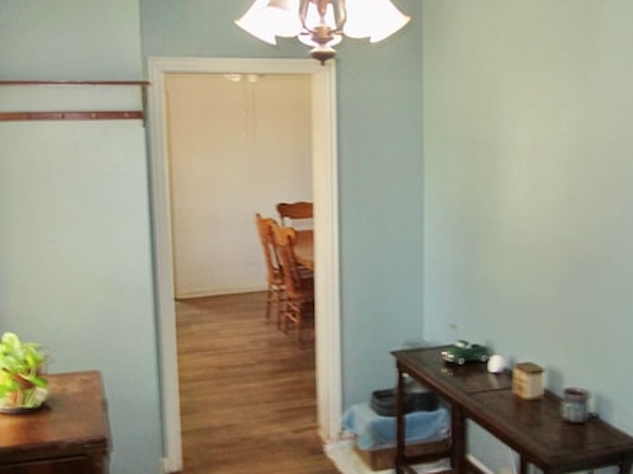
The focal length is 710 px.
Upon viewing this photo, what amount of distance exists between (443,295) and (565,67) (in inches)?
60.2

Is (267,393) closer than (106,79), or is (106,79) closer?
(106,79)

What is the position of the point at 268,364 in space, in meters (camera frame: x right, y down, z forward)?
(-0.37, 1.00, 5.61)

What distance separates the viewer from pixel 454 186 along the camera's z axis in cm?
375

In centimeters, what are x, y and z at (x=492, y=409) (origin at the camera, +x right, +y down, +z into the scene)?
(71, 69, 285)

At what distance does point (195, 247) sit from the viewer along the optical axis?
7.87 metres

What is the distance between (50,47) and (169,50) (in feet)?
1.94

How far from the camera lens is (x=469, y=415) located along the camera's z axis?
115 inches

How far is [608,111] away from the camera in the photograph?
2630mm

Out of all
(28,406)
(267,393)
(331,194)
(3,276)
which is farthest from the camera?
(267,393)

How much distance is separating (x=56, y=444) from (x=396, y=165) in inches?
91.6

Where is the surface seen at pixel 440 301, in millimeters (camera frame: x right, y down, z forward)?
(696, 364, 3999)

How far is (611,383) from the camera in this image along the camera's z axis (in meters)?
2.71

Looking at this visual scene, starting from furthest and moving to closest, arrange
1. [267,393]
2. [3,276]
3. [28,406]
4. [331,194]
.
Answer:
1. [267,393]
2. [331,194]
3. [3,276]
4. [28,406]

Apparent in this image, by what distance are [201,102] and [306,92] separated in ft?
3.88

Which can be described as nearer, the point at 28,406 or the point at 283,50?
the point at 28,406

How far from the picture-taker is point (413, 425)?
3802 mm

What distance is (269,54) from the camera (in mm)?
3754

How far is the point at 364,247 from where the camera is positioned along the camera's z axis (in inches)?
159

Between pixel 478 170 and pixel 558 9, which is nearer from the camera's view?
pixel 558 9

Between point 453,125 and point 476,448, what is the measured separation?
171cm

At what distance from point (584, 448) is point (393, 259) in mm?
1780

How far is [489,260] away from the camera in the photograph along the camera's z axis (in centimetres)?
347
